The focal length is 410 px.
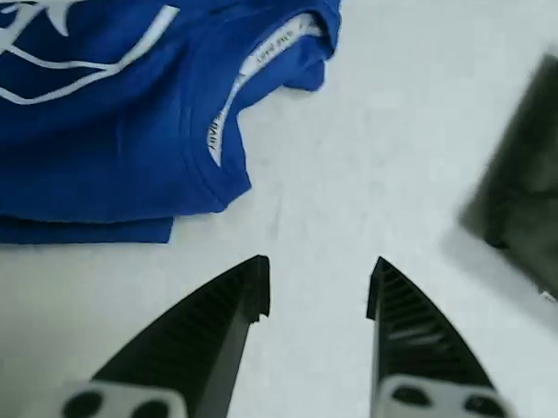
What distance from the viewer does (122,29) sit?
19.9 centimetres

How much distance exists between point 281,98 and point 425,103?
90 millimetres

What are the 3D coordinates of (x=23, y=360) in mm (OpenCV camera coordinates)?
(-115, 68, 191)

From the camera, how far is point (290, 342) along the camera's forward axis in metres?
0.21

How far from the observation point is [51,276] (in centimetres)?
19.9

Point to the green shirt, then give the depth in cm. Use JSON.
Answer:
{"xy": [540, 192], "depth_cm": 22.7}

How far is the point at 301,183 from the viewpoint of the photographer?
0.23m

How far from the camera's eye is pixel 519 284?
9.55 inches

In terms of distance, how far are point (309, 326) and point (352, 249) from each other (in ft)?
0.16

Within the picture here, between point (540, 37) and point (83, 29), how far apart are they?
0.29m

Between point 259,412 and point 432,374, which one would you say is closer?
point 432,374

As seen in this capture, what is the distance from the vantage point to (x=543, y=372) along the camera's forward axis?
0.23 metres

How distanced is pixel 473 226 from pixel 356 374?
111 millimetres

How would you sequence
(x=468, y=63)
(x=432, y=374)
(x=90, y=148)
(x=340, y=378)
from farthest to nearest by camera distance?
(x=468, y=63), (x=340, y=378), (x=90, y=148), (x=432, y=374)

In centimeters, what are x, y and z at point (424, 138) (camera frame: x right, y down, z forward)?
(8.8, -4.3, 24.9)

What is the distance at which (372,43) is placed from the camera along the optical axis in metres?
0.25

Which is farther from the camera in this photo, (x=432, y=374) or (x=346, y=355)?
(x=346, y=355)

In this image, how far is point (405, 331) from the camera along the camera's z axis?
0.10 metres
